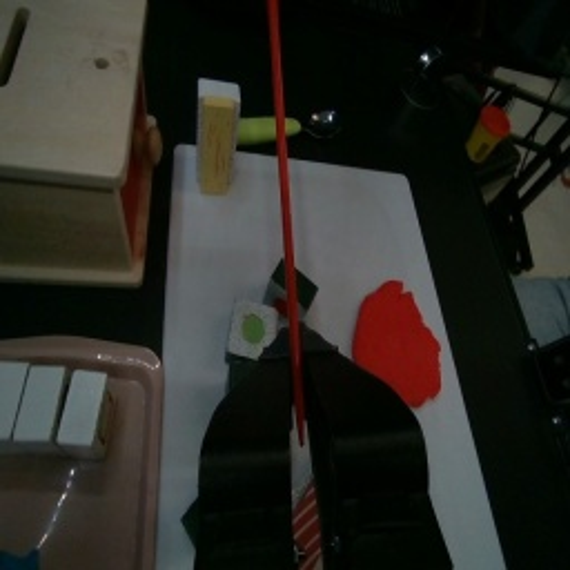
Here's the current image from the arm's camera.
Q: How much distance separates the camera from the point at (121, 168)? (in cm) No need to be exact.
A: approximately 21 cm
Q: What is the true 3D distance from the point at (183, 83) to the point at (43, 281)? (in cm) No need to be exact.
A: approximately 22 cm
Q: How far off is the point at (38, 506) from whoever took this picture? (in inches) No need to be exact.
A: approximately 9 in
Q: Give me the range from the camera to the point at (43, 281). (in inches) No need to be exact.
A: approximately 11 in
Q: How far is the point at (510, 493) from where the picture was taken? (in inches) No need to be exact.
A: approximately 12 in
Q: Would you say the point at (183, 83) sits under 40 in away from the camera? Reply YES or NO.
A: YES
